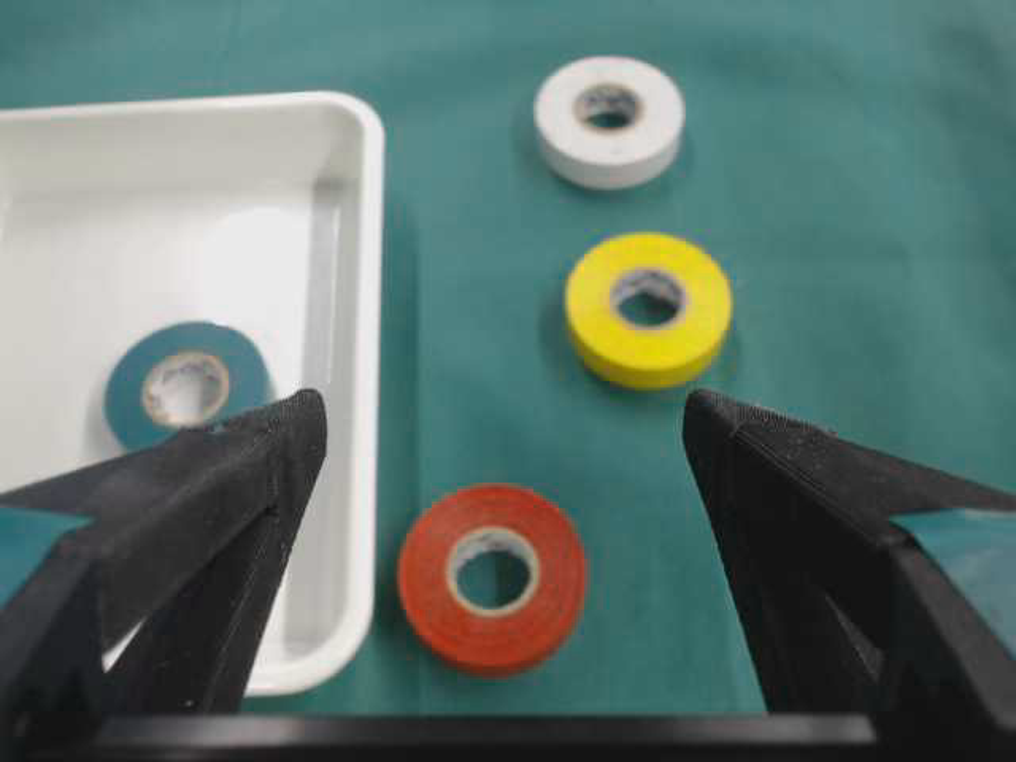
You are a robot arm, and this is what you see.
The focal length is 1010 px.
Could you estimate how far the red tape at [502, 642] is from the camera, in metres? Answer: It's 0.386 m away.
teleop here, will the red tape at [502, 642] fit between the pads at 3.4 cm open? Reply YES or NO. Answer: NO.
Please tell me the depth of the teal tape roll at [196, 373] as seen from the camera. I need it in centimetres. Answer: I'd estimate 46.1 cm.
